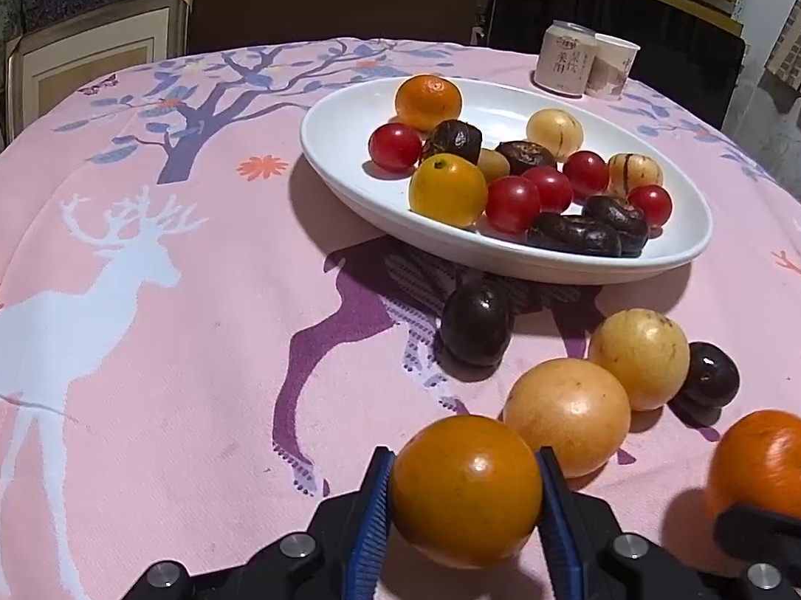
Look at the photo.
Which direction, right or left, gets the paper cup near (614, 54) over to the yellow fruit near (466, 483)?
[A] left
[B] right

[A]

Is the yellow fruit near (466, 483) on the right-hand or left-hand side of the white plate near (335, 130) in this picture?
[A] left
[B] right

[B]

The yellow fruit near (466, 483) is the target. Does the paper cup need to go farther from the camera or closer to it to reach it? Select one.
[A] closer
[B] farther

[A]

Picture-wise, does getting the paper cup to the yellow fruit near (466, 483) require moving it down or up?
[A] down
[B] up

[A]

